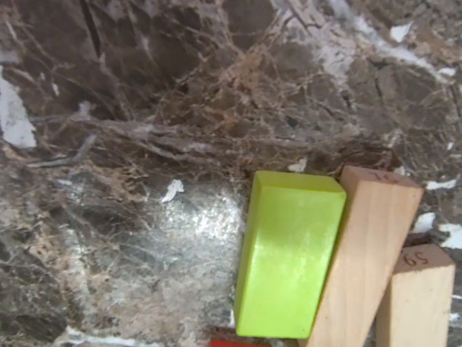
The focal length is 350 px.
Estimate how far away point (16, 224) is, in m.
0.128
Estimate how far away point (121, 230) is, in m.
0.132
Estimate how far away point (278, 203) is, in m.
0.117
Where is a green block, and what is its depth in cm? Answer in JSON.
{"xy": [296, 203], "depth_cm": 11.8}
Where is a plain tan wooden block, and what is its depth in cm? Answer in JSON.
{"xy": [382, 195], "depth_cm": 11.9}
